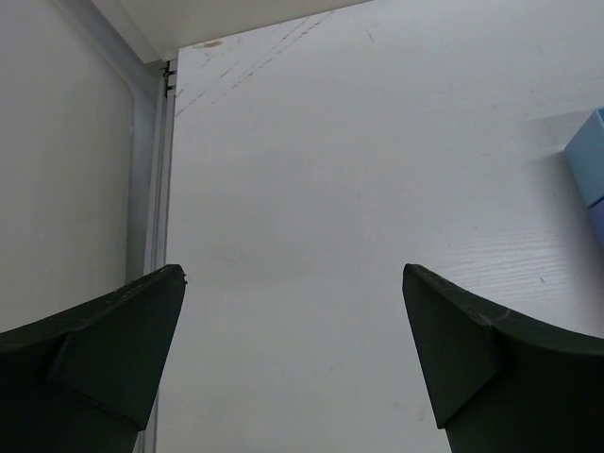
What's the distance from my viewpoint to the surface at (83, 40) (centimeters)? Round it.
Roughly 52 cm.
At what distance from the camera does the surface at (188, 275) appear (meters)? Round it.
0.45 m.
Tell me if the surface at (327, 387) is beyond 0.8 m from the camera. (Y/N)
N
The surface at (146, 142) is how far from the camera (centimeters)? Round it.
Roughly 61 cm from the viewpoint.
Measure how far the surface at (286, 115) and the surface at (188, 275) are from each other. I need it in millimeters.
Somewhere around 243 mm.
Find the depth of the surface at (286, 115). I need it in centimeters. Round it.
Estimated at 49 cm.
